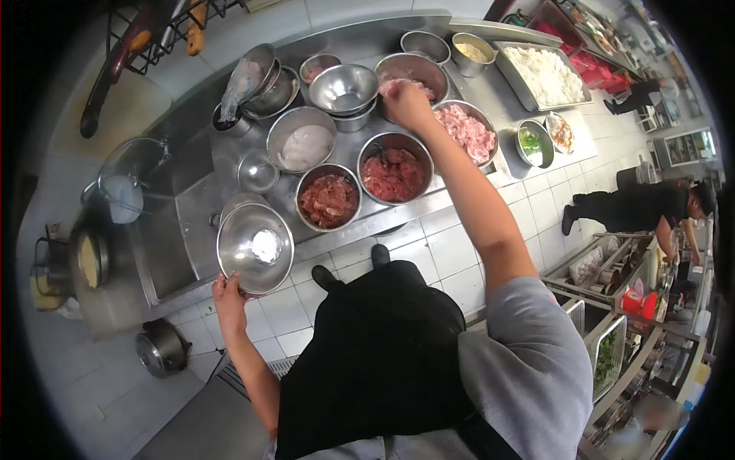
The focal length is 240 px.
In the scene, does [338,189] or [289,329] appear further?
[289,329]

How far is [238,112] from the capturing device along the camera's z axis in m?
0.49

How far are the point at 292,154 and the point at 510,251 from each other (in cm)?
56.3

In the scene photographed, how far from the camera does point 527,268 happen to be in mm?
294

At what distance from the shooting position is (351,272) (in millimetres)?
1401

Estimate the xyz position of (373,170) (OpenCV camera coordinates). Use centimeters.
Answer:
(0.3, -18.5, 59.2)

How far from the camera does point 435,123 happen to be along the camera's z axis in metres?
0.34

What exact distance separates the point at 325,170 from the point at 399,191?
0.651 feet

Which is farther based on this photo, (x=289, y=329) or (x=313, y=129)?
(x=289, y=329)

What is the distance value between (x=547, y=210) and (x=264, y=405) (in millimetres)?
1862

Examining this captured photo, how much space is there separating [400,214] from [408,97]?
312 mm

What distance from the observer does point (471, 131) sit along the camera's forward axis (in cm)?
48.8

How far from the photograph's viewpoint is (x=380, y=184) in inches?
23.17

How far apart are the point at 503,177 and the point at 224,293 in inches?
29.23

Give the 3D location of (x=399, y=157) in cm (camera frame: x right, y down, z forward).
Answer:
(7.1, -22.4, 59.0)

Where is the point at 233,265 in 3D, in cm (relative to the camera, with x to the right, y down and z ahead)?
(-28.6, 4.7, 42.1)

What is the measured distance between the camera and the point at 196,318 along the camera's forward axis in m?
1.25

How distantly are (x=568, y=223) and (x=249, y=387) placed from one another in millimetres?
1990

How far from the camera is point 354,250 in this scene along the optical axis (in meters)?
1.40

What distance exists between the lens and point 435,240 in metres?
1.42
